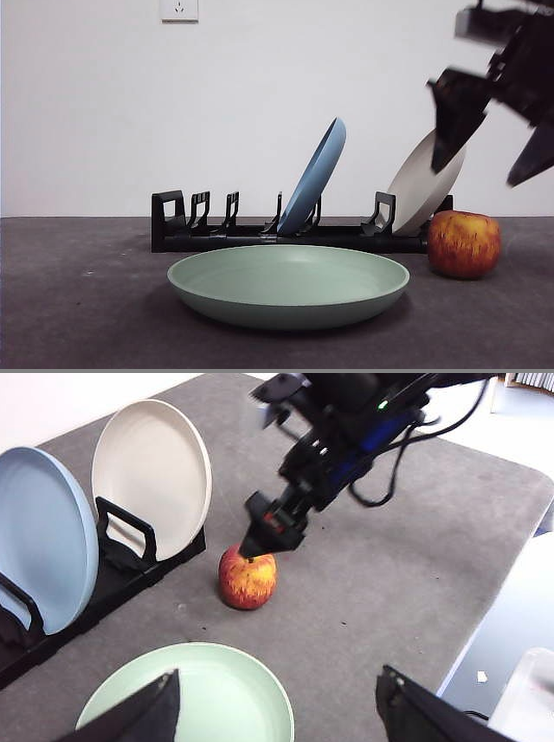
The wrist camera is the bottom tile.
Please estimate how far the apple near (247, 577) lies ahead of the gripper tips along its pointing axis. (Unit: inches)

15.3

So is the apple near (247, 577) left of the fingers, or right of them?

left

